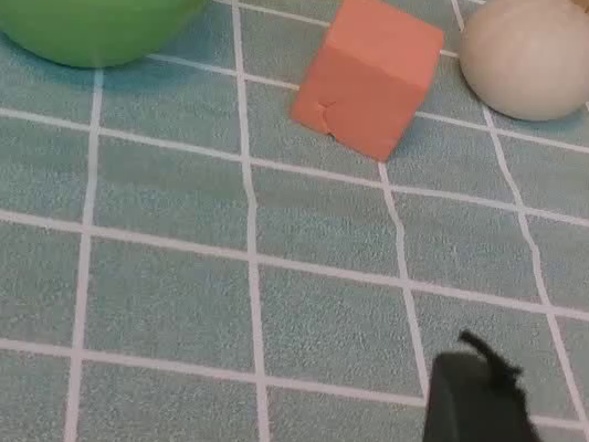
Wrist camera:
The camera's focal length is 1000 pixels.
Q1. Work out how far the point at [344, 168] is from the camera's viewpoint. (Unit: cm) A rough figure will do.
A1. 33

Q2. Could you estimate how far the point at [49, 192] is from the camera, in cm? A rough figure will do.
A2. 27

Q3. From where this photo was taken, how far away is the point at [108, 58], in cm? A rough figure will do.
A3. 30

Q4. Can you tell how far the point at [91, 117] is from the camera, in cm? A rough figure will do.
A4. 30

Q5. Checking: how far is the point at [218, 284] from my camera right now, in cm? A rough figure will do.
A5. 27

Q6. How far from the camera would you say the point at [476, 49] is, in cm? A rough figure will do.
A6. 37

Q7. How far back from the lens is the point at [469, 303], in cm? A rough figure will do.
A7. 31

